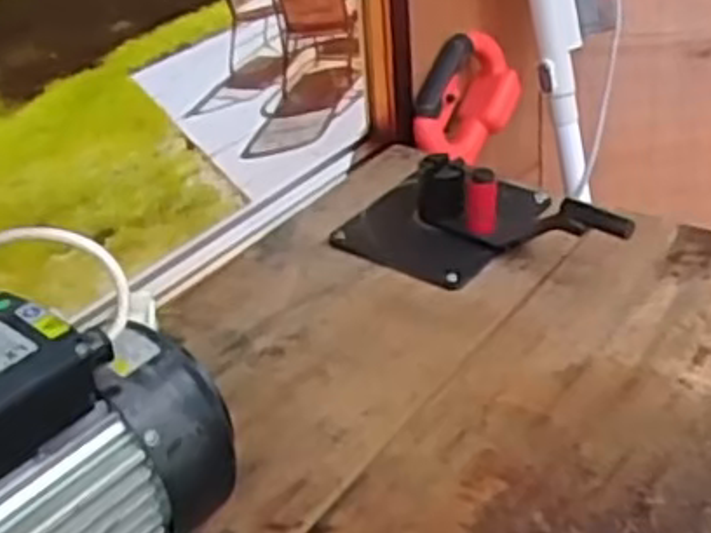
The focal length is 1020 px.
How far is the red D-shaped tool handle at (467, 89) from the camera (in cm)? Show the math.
Edge pixels: (491, 36), (430, 155)
Physical span ~ 17.1 cm
Span in pixels = sqrt((491 - 430)**2 + (155 - 36)**2) = 134 px
Distance = focal length * physical span / span in pixels = 1020 * 17.1 / 134 = 130.2 cm
